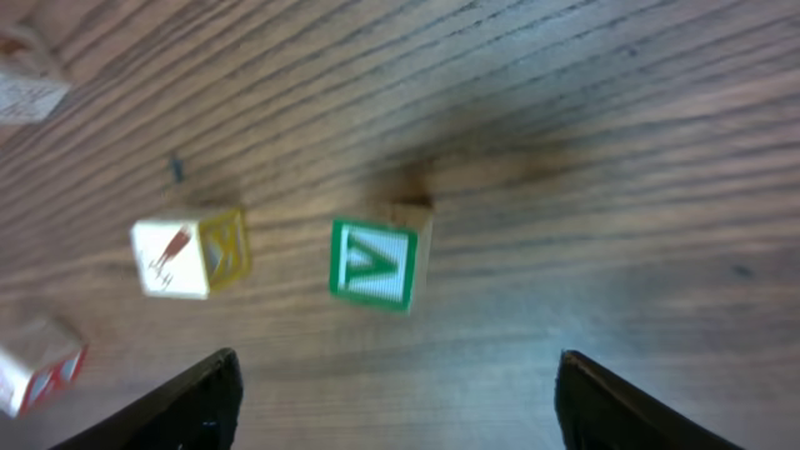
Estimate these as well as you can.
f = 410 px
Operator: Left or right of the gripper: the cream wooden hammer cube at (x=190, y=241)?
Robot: Left
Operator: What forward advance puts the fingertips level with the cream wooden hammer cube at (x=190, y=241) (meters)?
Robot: 0.064m
